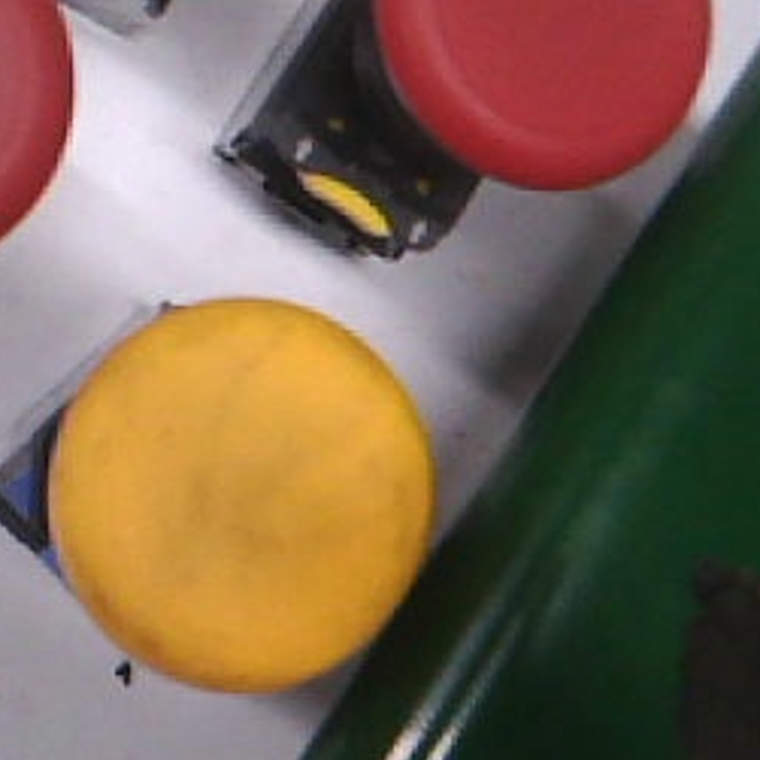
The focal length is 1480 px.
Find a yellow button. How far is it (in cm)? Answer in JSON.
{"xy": [243, 467], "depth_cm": 14.3}
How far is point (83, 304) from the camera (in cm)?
21.5
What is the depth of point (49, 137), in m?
0.140
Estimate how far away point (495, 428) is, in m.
0.232
